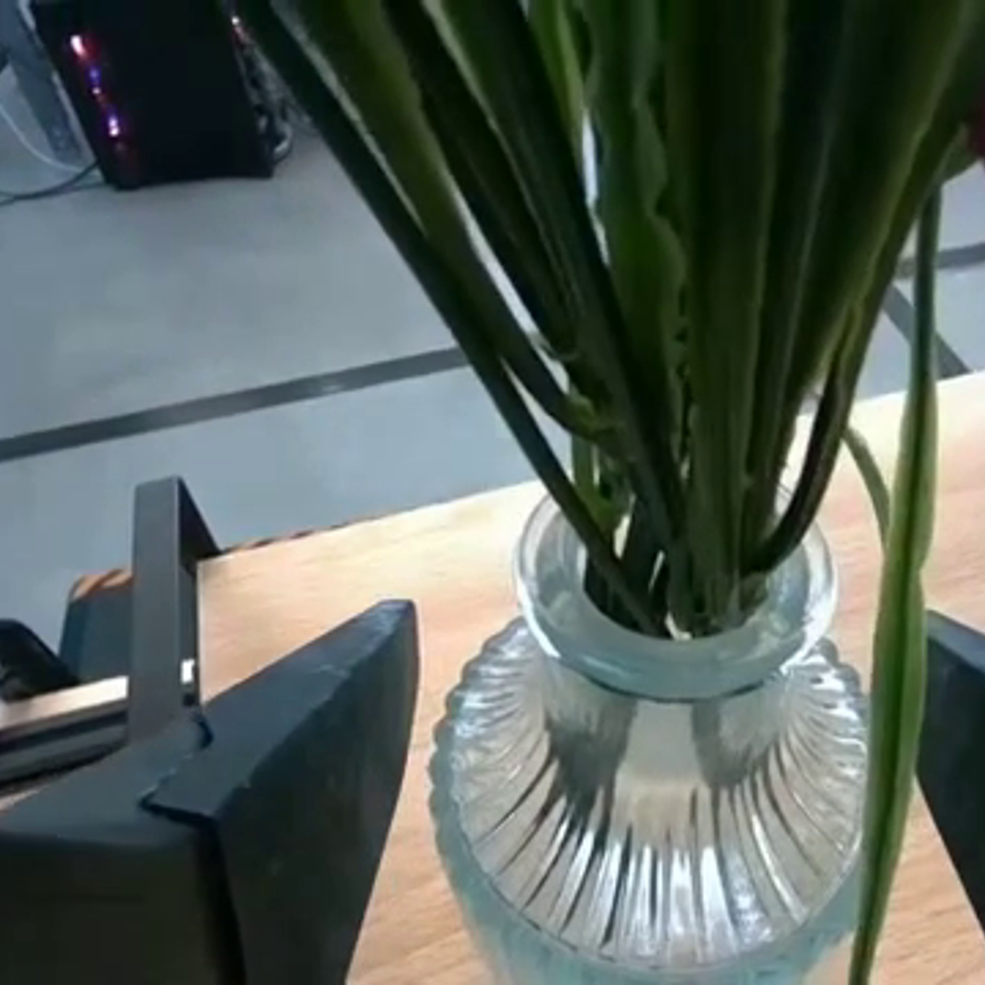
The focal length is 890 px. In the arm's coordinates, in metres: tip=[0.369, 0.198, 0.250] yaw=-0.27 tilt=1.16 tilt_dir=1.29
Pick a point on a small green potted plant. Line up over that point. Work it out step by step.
Small green potted plant: pixel (647, 168)
Where the gripper would land: (632, 943)
Gap right in the picture ≈ -0.007 m
Gap up in the picture ≈ -0.008 m (measured in the arm's xy plane; from this camera angle, the point appears above the landing spot)
Picture right, in the arm's axes = (cos(yaw), sin(yaw)) = (cos(-0.27), sin(-0.27)) = (0.964, -0.267)
Picture up, in the arm's axes = (-sin(yaw), cos(yaw)) = (0.267, 0.964)
Move = gap right × picture right + gap up × picture up = -0.007 × (0.964, -0.267) + (-0.008) × (0.267, 0.964) = (-0.009, -0.006) m
New position = tip + move = (0.369, 0.198) + (-0.009, -0.006) = (0.360, 0.192) m
Length of the move = √((-0.009)² + (-0.006)²) = 0.011 m
Lined up before moving (within 0.02 m)? 0.011 < 0.02, so yes
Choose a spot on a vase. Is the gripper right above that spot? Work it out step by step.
Vase: pixel (647, 762)
Where the gripper would land: (632, 943)
Gap right in the picture ≈ -0.004 m
Gap up in the picture ≈ -0.013 m (measured in the arm's xy plane; from this camera angle, the point appears above the landing spot)
Picture right, in the arm's axes = (cos(yaw), sin(yaw)) = (cos(-0.27), sin(-0.27)) = (0.964, -0.267)
Picture up, in the arm's axes = (-sin(yaw), cos(yaw)) = (0.267, 0.964)
Move = gap right × picture right + gap up × picture up = -0.004 × (0.964, -0.267) + (-0.013) × (0.267, 0.964) = (-0.007, -0.011) m
New position = tip + move = (0.369, 0.198) + (-0.007, -0.011) = (0.362, 0.187) m
Length of the move = √((-0.007)² + (-0.011)²) = 0.013 m
Lined up (within 0.02 m)? 0.013 < 0.02, so yes
